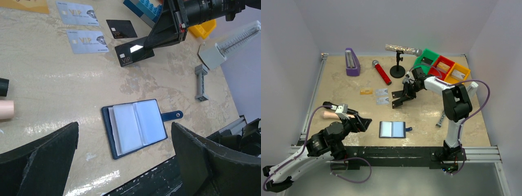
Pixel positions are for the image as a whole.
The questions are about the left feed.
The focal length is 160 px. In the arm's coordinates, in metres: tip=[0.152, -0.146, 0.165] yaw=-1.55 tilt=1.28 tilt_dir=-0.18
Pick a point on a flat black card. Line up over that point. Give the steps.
Flat black card: pixel (121, 29)
Spot straight below the gripper: (75, 141)
Offset right in the picture ≈ 0.080 m
Offset up in the picture ≈ 0.290 m
Picture right, in the arm's axes = (cos(yaw), sin(yaw)) = (cos(-1.55), sin(-1.55)) = (0.021, -1.000)
Picture up, in the arm's axes = (-sin(yaw), cos(yaw)) = (1.000, 0.021)
Move = offset right · picture right + offset up · picture up = 0.080 · (0.021, -1.000) + 0.290 · (1.000, 0.021) = (0.292, -0.074) m
New position = tip + move = (0.152, -0.146) + (0.292, -0.074) = (0.444, -0.220) m
Length of the move = √(0.292² + (-0.074)²) = 0.301 m
Lined up before the move (within 0.02 m)? 0.301 ≥ 0.02, so no
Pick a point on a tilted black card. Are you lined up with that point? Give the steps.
Tilted black card: pixel (133, 52)
Spot straight below the gripper: (75, 141)
Offset right in the picture ≈ 0.102 m
Offset up in the picture ≈ 0.211 m
Picture right, in the arm's axes = (cos(yaw), sin(yaw)) = (cos(-1.55), sin(-1.55)) = (0.021, -1.000)
Picture up, in the arm's axes = (-sin(yaw), cos(yaw)) = (1.000, 0.021)
Move = offset right · picture right + offset up · picture up = 0.102 · (0.021, -1.000) + 0.211 · (1.000, 0.021) = (0.213, -0.098) m
New position = tip + move = (0.152, -0.146) + (0.213, -0.098) = (0.365, -0.244) m
Length of the move = √(0.213² + (-0.098)²) = 0.234 m
Lined up (within 0.02 m)? 0.234 ≥ 0.02, so no
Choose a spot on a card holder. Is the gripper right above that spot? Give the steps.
Card holder: pixel (136, 126)
Spot straight below the gripper: (75, 141)
Offset right in the picture ≈ 0.122 m
Offset up in the picture ≈ 0.038 m
Picture right, in the arm's axes = (cos(yaw), sin(yaw)) = (cos(-1.55), sin(-1.55)) = (0.021, -1.000)
Picture up, in the arm's axes = (-sin(yaw), cos(yaw)) = (1.000, 0.021)
Move = offset right · picture right + offset up · picture up = 0.122 · (0.021, -1.000) + 0.038 · (1.000, 0.021) = (0.041, -0.121) m
New position = tip + move = (0.152, -0.146) + (0.041, -0.121) = (0.193, -0.267) m
Length of the move = √(0.041² + (-0.121)²) = 0.128 m
Lined up (within 0.02 m)? 0.128 ≥ 0.02, so no
